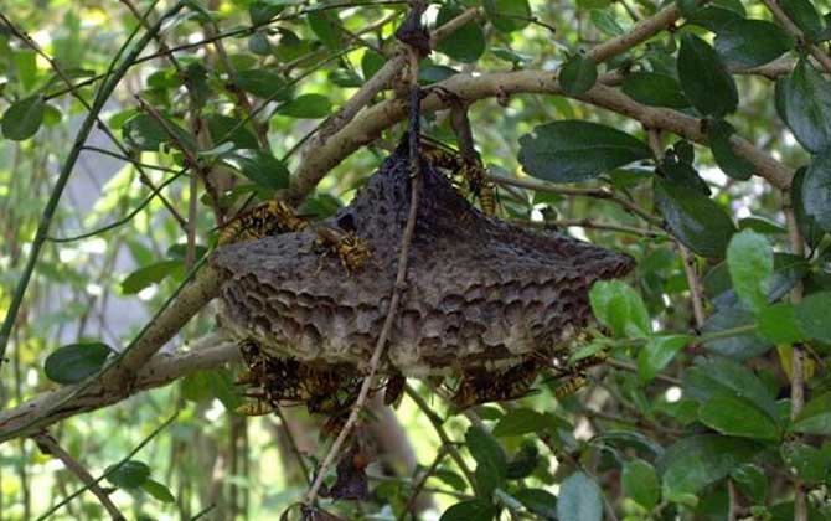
<question>Distance from the spot at pixel (548, 303) to the green leaf at (577, 150)?
A) 4.7 centimeters
B) 8.5 centimeters
C) 2.7 centimeters
D) 1.5 centimeters</question>
<answer>B)</answer>
<question>Estimate how far from the lens the spot at pixel (558, 304) is.
A) 19.6 centimeters
B) 32.9 centimeters
C) 93.0 centimeters
D) 55.3 centimeters</question>
<answer>D)</answer>
<question>Is the green leaf at (577, 150) at less than 130 centimeters from the camera?
A) Yes
B) No</question>
<answer>A)</answer>
<question>How far into the scene is the spot at pixel (586, 163), counting from the camera?
A) 62.2 centimeters
B) 125.9 centimeters
C) 88.5 centimeters
D) 179.2 centimeters</question>
<answer>A)</answer>
<question>Please tell me the depth of the spot at pixel (453, 242) as seen from the camera.
A) 56.4 centimeters
B) 107.8 centimeters
C) 206.0 centimeters
D) 29.5 centimeters</question>
<answer>A)</answer>
<question>please estimate depth for the spot at pixel (548, 303)
A) 55.0 centimeters
B) 36.2 centimeters</question>
<answer>A)</answer>
<question>Please compute the straight-line distance between the spot at pixel (558, 304) and the spot at pixel (453, 242).
A) 3.2 centimeters
B) 5.6 centimeters
C) 9.6 centimeters</question>
<answer>A)</answer>
